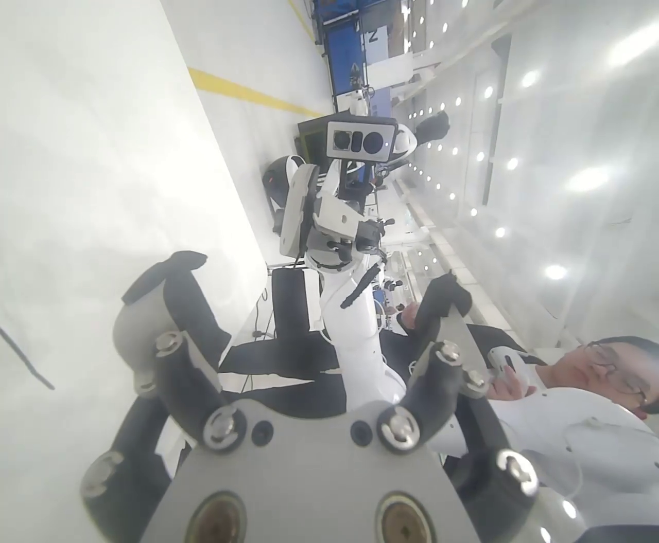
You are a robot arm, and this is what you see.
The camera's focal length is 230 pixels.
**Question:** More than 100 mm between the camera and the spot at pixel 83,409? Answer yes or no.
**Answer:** Yes.

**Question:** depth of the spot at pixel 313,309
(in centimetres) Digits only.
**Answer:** 170.4

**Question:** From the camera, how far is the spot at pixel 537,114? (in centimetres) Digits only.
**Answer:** 423.0

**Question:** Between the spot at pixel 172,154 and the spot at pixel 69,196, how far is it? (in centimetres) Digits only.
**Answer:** 17.0

